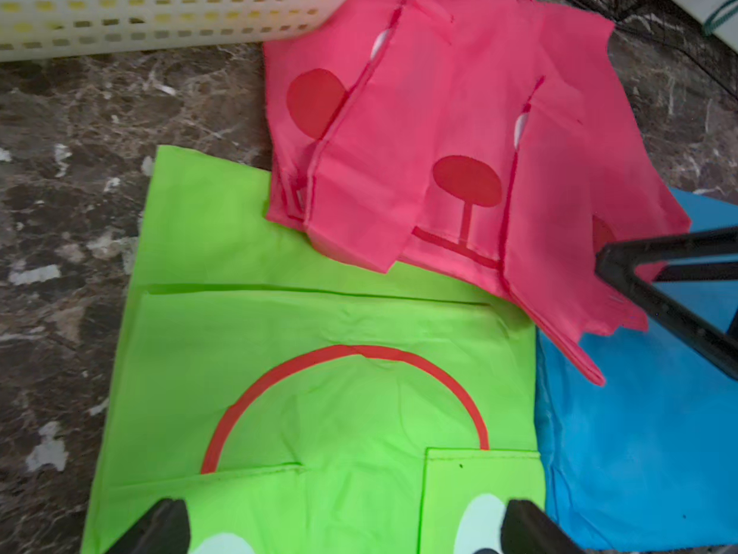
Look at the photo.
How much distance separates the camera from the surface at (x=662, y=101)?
398 millimeters.
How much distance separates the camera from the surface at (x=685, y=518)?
269 millimeters.
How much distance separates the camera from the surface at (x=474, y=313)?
228 millimeters.
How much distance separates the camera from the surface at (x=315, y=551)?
180 millimeters.
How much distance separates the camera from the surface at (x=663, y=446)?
268 millimeters.
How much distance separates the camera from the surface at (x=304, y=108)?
213 millimeters.
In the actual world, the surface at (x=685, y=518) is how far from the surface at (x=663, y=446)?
48 millimeters.
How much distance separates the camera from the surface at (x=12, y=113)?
171 millimeters.
